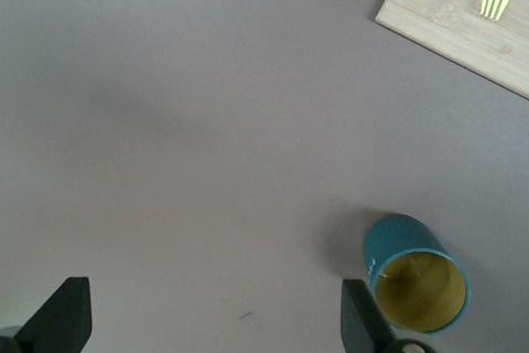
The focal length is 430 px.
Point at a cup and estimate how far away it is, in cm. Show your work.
Location: (419, 285)
Endpoints: (385, 217), (441, 329)
Apparent size = √((441 - 385)² + (329 - 217)²) = 125 px
True size ≈ 11.5 cm
Depth = focal length × true size / apparent size = 430 × 11.5 / 125 = 39.6 cm
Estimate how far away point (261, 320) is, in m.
0.50
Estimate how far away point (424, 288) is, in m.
0.42
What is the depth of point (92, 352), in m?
0.55
